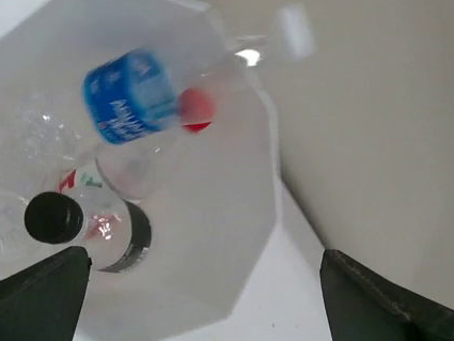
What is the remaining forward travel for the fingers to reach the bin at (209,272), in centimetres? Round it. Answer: Around 9 centimetres forward.
